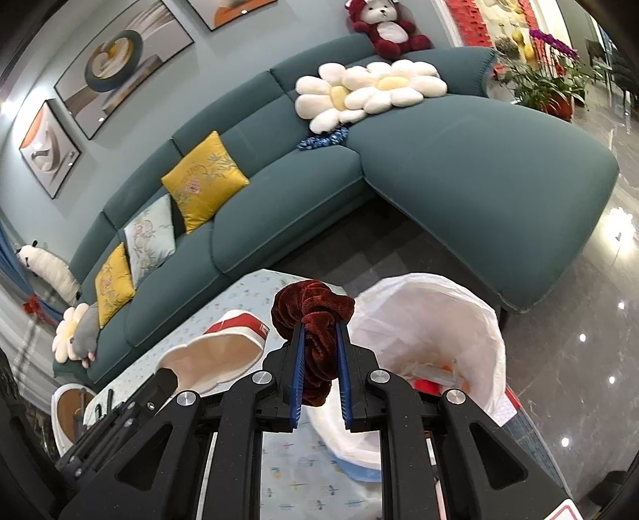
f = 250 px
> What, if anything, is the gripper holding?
The gripper is holding a dark-red, bunched fabric item that resembles a scrunchie.
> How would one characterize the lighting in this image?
Bright indoor lighting with floor reflections.
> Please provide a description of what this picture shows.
A gripper is seen in a living room with a large teal sofa bearing cushions and plush items, a table with a patterned cover, a container lined with a white bag, and framed pictures on the wall.
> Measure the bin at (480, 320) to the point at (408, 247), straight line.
The distance separating the bin at (480, 320) and the point at (408, 247) is roughly 76.0 centimetres.
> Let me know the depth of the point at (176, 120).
The depth of the point at (176, 120) is 114.9 centimetres.
